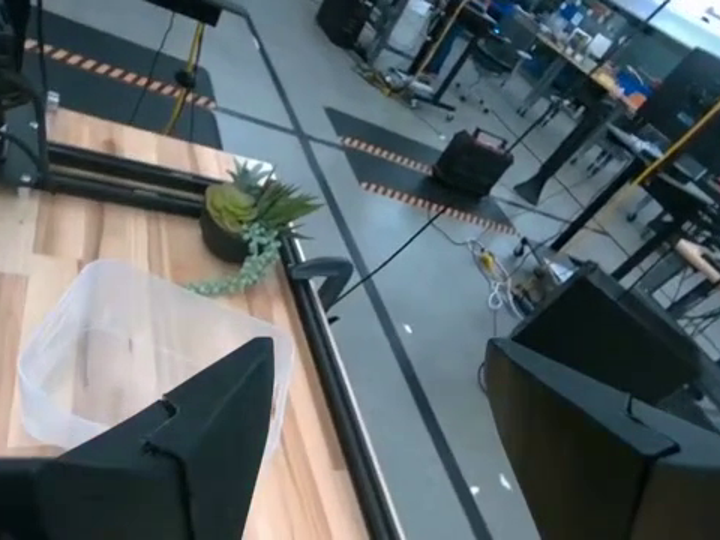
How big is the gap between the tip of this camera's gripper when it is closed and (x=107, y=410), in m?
0.390

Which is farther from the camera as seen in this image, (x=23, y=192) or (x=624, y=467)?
(x=23, y=192)

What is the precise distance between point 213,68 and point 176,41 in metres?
0.308

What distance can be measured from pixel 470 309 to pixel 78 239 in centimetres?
227.0

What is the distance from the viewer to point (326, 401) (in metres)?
0.544

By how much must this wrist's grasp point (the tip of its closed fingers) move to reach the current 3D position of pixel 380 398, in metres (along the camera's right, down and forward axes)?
(0.068, 0.456, 1.708)

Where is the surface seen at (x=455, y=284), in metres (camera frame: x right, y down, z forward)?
(0.519, 0.078, 2.708)

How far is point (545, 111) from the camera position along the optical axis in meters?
5.027

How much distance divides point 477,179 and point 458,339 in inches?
63.29

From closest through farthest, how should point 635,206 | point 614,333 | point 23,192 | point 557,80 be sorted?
point 23,192 → point 614,333 → point 557,80 → point 635,206

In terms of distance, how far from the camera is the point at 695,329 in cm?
278.0

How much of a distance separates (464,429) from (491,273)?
1.279 m

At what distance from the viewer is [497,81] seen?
5335mm

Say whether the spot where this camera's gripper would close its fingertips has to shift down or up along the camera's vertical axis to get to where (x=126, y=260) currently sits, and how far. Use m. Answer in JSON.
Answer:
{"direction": "up", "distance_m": 0.030}

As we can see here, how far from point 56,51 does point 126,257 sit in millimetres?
2395

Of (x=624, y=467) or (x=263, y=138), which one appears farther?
(x=263, y=138)

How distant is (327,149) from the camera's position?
3.076 metres

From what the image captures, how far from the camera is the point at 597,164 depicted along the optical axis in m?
5.799

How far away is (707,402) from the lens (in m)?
2.566

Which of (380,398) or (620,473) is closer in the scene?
(620,473)

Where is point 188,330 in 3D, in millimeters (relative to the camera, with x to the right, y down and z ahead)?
(-170, 60, 476)

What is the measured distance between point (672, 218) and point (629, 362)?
35.55 inches

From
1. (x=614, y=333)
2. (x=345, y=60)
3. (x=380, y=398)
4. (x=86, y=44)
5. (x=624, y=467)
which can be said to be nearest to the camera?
(x=624, y=467)

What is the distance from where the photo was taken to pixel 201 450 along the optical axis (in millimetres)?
63

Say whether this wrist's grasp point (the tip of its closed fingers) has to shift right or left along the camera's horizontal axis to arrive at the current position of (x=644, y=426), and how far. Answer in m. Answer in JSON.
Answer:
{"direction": "right", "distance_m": 0.033}

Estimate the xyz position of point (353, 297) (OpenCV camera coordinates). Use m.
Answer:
(-0.032, 0.123, 2.164)

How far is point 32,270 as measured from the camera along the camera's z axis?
0.465 m
